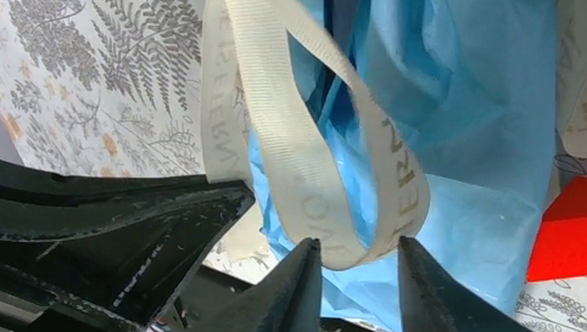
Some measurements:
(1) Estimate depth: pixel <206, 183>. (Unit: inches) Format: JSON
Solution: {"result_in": 10.0}
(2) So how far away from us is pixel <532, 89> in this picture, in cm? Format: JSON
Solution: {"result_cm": 11.7}
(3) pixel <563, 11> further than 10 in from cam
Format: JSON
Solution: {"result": false}
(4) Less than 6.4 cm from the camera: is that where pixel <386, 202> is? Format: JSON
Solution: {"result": false}
